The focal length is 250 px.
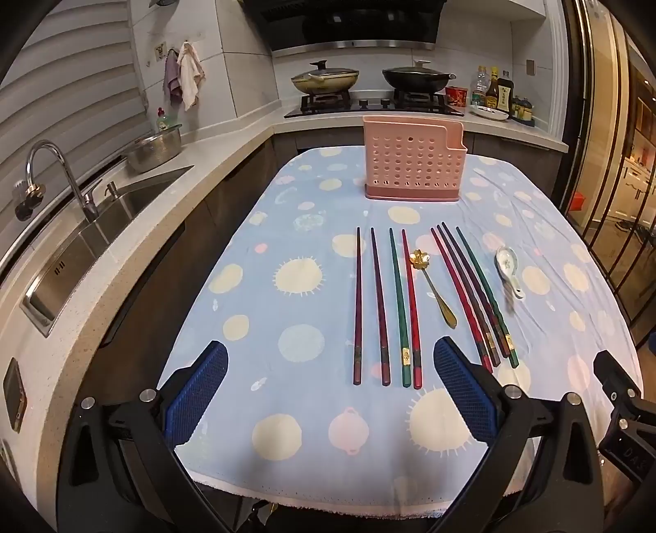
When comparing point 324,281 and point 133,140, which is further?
point 133,140

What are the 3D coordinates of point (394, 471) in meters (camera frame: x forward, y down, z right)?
(0.150, 0.167, 0.054)

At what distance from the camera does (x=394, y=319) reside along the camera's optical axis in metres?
0.263

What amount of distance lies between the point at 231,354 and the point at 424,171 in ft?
1.325

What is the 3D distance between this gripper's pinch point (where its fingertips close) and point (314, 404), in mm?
118

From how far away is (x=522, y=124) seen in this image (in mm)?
825

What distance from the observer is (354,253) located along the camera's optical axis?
0.344 metres

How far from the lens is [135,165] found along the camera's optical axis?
687 millimetres

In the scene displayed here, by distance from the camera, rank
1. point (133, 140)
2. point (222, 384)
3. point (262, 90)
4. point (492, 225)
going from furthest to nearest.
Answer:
point (262, 90), point (133, 140), point (492, 225), point (222, 384)

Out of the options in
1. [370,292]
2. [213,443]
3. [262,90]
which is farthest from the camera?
[262,90]

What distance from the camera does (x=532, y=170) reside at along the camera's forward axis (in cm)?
78.9

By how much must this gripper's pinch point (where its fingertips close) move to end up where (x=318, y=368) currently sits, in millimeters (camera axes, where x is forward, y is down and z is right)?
(100, 65, -9)

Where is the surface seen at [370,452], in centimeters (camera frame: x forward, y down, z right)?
(16.6, 15.5, 3.5)

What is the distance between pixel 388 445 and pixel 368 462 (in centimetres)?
2.2

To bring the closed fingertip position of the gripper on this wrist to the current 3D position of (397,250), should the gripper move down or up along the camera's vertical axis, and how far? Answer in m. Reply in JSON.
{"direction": "up", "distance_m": 0.056}

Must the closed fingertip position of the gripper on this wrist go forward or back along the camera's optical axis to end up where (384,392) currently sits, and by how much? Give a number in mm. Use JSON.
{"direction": "forward", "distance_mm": 75}

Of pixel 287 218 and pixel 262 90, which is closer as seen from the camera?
pixel 287 218

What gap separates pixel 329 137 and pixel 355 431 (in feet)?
3.073

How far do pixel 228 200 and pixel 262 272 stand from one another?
0.388 meters

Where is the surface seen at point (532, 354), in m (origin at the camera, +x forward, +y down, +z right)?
(0.198, 0.098, 0.227)

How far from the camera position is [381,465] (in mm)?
155

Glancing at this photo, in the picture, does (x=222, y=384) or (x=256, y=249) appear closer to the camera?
(x=222, y=384)

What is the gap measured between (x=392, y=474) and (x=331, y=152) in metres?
0.677

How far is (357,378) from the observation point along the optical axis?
21.6 cm

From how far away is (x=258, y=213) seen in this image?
0.450 metres

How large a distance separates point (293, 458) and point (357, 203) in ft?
1.291

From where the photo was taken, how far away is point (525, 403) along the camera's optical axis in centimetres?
5.3
